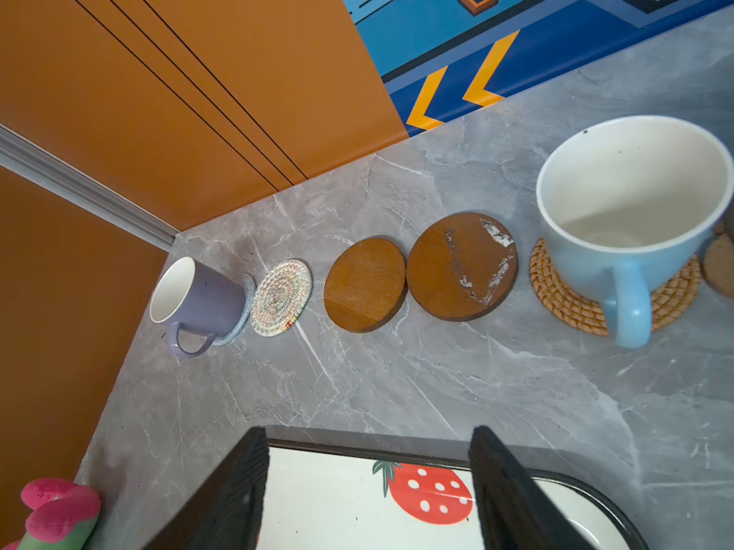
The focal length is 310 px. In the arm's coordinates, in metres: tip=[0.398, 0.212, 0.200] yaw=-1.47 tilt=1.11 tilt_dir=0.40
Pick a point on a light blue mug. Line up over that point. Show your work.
Light blue mug: at (636, 186)
Where the gripper would land: (495, 460)
Error right in the image ≈ 0.133 m
Error up in the image ≈ 0.140 m
Image right, in the arm's axes = (cos(yaw), sin(yaw)) = (cos(-1.47), sin(-1.47)) = (0.101, -0.995)
Image up, in the arm's axes = (-sin(yaw), cos(yaw)) = (0.995, 0.101)
Move = error right × image right + error up × image up = 0.133 × (0.101, -0.995) + 0.140 × (0.995, 0.101) = (0.153, -0.118) m
New position = tip + move = (0.398, 0.212) + (0.153, -0.118) = (0.551, 0.094) m
Length of the move = √(0.153² + (-0.118)²) = 0.193 m
Lined up to begin with (within 0.02 m)? 0.193 ≥ 0.02, so no
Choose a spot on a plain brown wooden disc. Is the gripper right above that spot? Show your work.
Plain brown wooden disc: at (461, 260)
Where the gripper would land: (495, 460)
Error right in the image ≈ 0.004 m
Error up in the image ≈ 0.159 m
Image right, in the arm's axes = (cos(yaw), sin(yaw)) = (cos(-1.47), sin(-1.47)) = (0.101, -0.995)
Image up, in the arm's axes = (-sin(yaw), cos(yaw)) = (0.995, 0.101)
Move = error right × image right + error up × image up = 0.004 × (0.101, -0.995) + 0.159 × (0.995, 0.101) = (0.159, 0.012) m
New position = tip + move = (0.398, 0.212) + (0.159, 0.012) = (0.557, 0.224) m
Length of the move = √(0.159² + 0.012²) = 0.159 m
Lined up (within 0.02 m)? 0.159 ≥ 0.02, so no
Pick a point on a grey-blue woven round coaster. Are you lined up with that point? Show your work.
Grey-blue woven round coaster: at (244, 279)
Where the gripper would land: (495, 460)
Error right in the image ≈ -0.330 m
Error up in the image ≈ 0.237 m
Image right, in the arm's axes = (cos(yaw), sin(yaw)) = (cos(-1.47), sin(-1.47)) = (0.101, -0.995)
Image up, in the arm's axes = (-sin(yaw), cos(yaw)) = (0.995, 0.101)
Move = error right × image right + error up × image up = -0.330 × (0.101, -0.995) + 0.237 × (0.995, 0.101) = (0.202, 0.352) m
New position = tip + move = (0.398, 0.212) + (0.202, 0.352) = (0.600, 0.564) m
Length of the move = √(0.202² + 0.352²) = 0.406 m
Lined up (within 0.02 m)? 0.406 ≥ 0.02, so no
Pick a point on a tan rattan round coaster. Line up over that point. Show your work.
Tan rattan round coaster: at (581, 312)
Where the gripper would land: (495, 460)
Error right in the image ≈ 0.086 m
Error up in the image ≈ 0.092 m
Image right, in the arm's axes = (cos(yaw), sin(yaw)) = (cos(-1.47), sin(-1.47)) = (0.101, -0.995)
Image up, in the arm's axes = (-sin(yaw), cos(yaw)) = (0.995, 0.101)
Move = error right × image right + error up × image up = 0.086 × (0.101, -0.995) + 0.092 × (0.995, 0.101) = (0.100, -0.076) m
New position = tip + move = (0.398, 0.212) + (0.100, -0.076) = (0.498, 0.136) m
Length of the move = √(0.100² + (-0.076)²) = 0.126 m
Lined up to begin with (within 0.02 m)? 0.126 ≥ 0.02, so no
